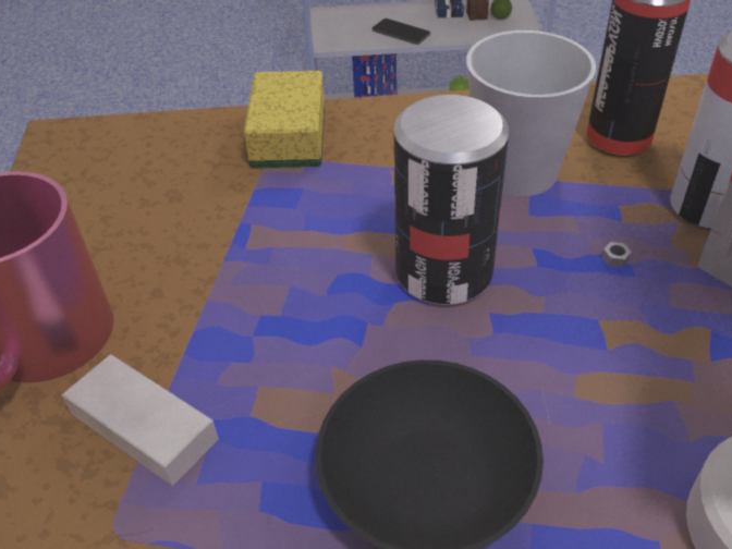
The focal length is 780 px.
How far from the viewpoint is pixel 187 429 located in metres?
0.42

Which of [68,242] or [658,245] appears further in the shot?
[658,245]

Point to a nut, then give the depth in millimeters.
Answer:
[618,251], 534 millimeters

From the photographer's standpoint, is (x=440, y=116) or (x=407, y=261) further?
(x=407, y=261)

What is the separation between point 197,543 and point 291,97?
35.7cm

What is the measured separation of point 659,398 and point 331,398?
193 mm

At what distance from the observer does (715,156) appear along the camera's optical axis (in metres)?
0.51

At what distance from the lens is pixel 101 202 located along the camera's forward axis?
1.956 feet

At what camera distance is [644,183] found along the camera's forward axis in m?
0.59

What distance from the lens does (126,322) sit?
0.51m

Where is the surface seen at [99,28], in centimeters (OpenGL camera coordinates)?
(-88.4, 81.7, -264.3)

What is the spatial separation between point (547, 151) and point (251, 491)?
307mm

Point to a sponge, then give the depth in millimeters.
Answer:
(285, 120), 602 millimeters

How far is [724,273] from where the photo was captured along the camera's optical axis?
0.51 meters

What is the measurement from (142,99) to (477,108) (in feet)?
6.74

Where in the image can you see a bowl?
[429, 456]

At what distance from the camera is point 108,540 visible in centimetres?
40.4

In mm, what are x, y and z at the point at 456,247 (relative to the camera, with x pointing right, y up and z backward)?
(55, 16, -467)

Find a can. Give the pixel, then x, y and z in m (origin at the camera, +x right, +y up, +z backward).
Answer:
(448, 196), at (0.047, 0.044, -0.439)

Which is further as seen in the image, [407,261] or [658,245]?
[658,245]

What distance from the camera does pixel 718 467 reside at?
37.8cm
